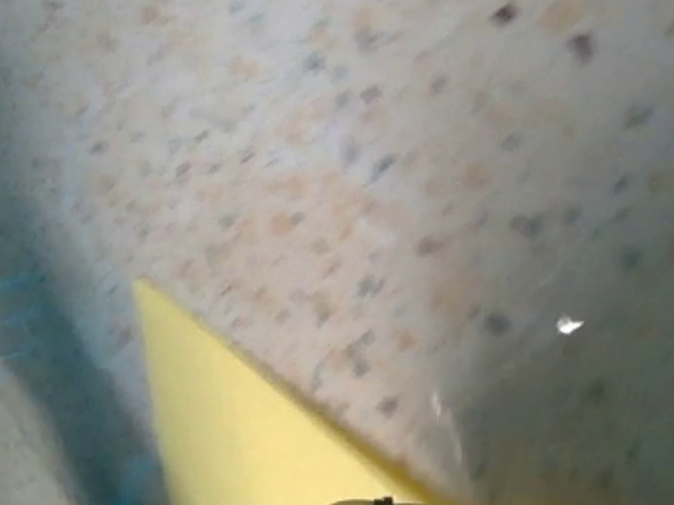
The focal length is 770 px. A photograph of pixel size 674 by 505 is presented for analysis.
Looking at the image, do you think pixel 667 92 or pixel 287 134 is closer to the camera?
pixel 667 92

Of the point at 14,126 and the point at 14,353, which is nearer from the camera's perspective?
the point at 14,126

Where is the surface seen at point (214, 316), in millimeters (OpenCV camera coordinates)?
(-21, 11, 135)

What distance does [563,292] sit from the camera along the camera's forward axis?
0.074 meters

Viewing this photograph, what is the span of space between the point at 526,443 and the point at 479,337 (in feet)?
0.042

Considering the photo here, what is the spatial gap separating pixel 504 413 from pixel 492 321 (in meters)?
0.011

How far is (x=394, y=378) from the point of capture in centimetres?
10.0

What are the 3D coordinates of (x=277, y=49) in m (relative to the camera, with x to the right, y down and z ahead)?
(-0.007, -0.025, 0.097)

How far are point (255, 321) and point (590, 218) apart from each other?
67mm

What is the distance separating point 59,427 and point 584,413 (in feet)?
0.683

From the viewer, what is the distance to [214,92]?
0.112 m

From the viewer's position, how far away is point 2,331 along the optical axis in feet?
0.867

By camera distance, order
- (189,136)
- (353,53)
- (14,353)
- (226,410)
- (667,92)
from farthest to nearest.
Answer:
(14,353) → (226,410) → (189,136) → (353,53) → (667,92)

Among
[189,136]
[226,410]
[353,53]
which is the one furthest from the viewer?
[226,410]

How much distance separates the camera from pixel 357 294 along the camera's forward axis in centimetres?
10.0

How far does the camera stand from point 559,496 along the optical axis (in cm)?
8.3

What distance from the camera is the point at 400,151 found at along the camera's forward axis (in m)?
0.085

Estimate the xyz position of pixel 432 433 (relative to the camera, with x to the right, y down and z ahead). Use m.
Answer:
(0.012, 0.023, 0.097)

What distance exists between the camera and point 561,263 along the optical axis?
7.3cm

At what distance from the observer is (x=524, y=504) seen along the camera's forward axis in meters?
0.088

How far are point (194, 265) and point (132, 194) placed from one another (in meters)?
0.021

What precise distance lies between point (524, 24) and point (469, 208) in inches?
0.79

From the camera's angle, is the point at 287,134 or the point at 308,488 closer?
the point at 287,134
